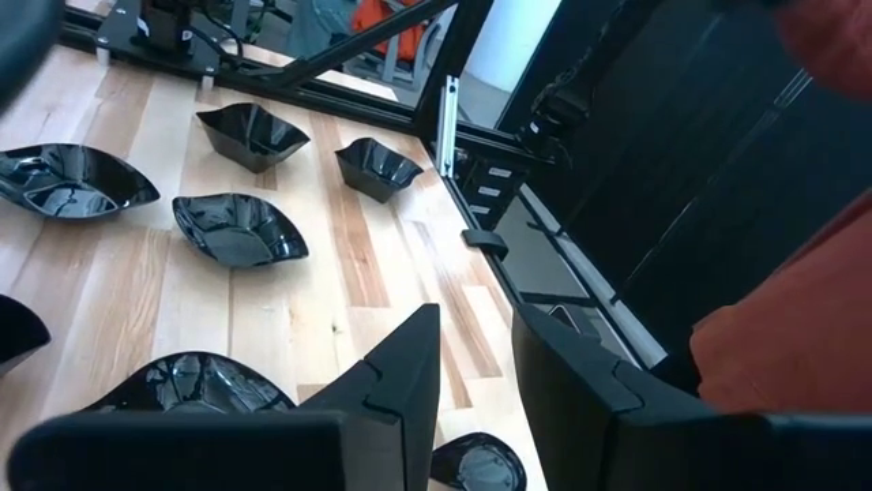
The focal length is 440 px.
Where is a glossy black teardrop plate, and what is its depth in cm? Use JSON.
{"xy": [255, 138], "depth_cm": 49.1}
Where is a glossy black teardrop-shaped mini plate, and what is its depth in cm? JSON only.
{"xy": [64, 182], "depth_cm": 33.1}
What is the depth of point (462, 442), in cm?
30.7
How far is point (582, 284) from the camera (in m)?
2.342
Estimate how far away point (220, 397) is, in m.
0.243
